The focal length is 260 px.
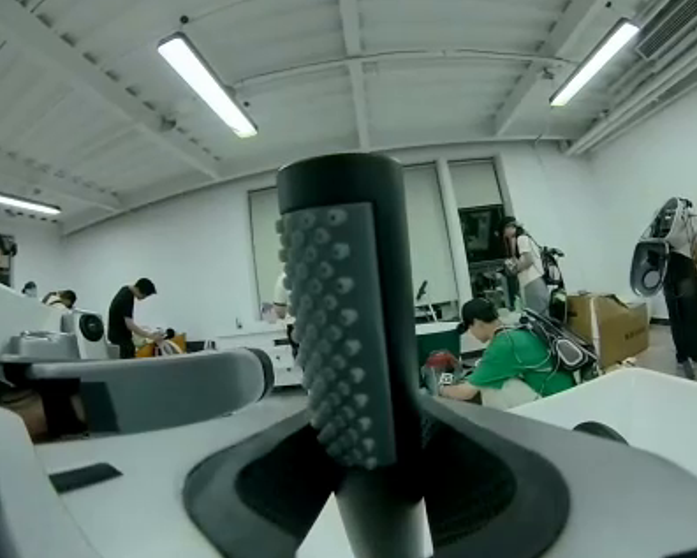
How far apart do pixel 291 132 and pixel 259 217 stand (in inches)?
49.38

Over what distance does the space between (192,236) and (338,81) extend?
2894mm

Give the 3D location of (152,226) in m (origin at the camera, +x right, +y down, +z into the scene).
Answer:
(-3.107, -0.790, 3.706)

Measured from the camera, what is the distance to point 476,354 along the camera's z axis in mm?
2789

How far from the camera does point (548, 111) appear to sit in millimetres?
2451

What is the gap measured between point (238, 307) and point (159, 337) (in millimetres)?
1099

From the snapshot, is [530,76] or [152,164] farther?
[152,164]

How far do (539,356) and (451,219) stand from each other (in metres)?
2.375

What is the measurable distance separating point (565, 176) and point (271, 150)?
416.3cm

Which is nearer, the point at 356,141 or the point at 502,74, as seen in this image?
the point at 502,74

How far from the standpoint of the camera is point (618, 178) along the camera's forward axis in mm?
2390

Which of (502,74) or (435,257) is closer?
(502,74)

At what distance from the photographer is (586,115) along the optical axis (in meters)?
2.368

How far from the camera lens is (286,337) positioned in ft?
9.230

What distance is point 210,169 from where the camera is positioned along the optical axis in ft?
10.113

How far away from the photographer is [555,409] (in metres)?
0.752

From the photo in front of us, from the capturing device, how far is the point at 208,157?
9.879ft

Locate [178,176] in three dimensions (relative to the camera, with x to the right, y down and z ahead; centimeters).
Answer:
(-249.7, -144.1, 342.3)

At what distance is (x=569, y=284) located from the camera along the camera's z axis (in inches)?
113.89

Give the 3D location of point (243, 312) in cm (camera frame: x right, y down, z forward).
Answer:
(-141.4, 45.4, 350.6)

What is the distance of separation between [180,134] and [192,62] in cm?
141.1
